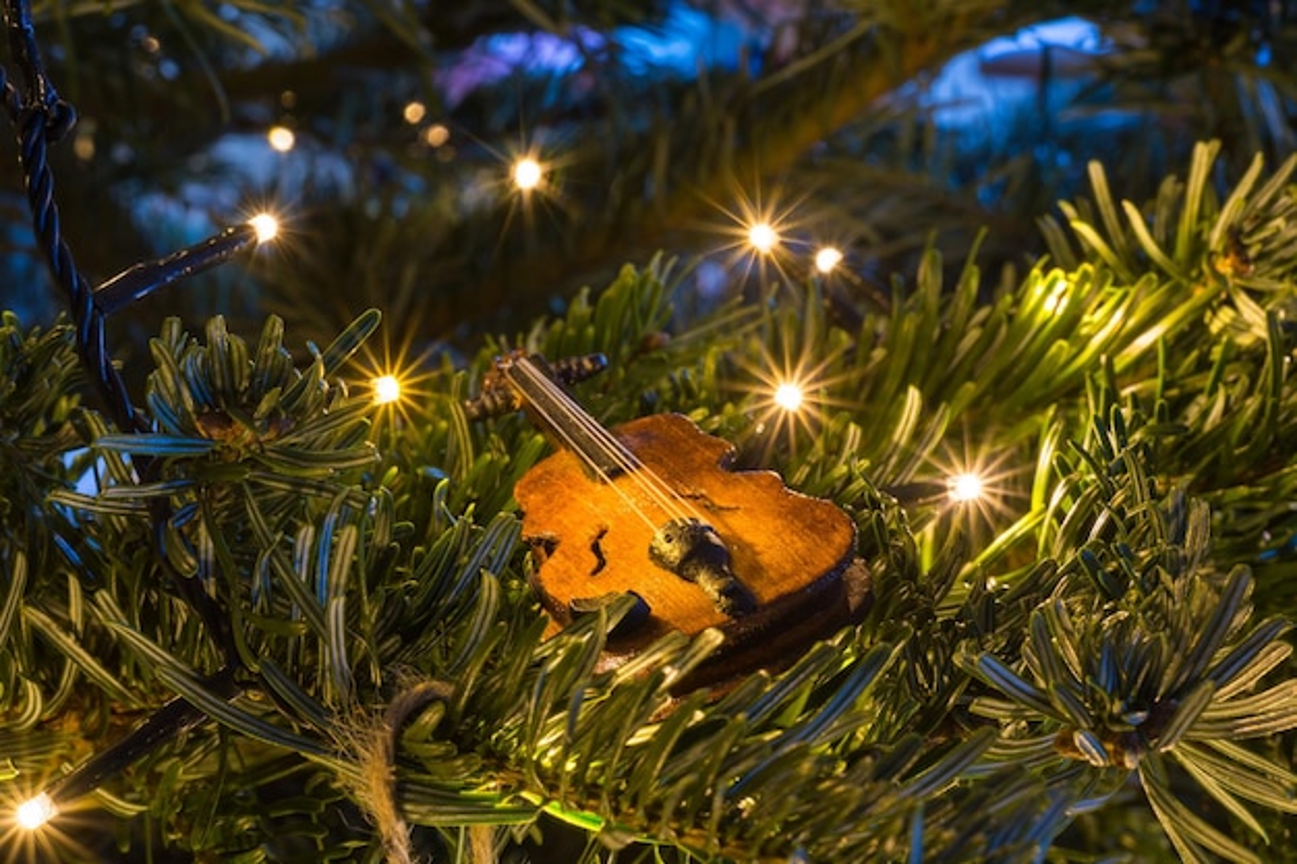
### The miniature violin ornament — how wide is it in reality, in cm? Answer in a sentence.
To fit around the miniature violin ornament, the fingers should spread 3.1 cm.

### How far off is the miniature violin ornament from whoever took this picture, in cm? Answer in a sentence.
By my estimate, the miniature violin ornament is 28.4 cm from the camera.

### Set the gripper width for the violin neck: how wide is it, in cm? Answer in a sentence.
A grasp on the violin neck requires a jaw opening of about 0.6 cm.

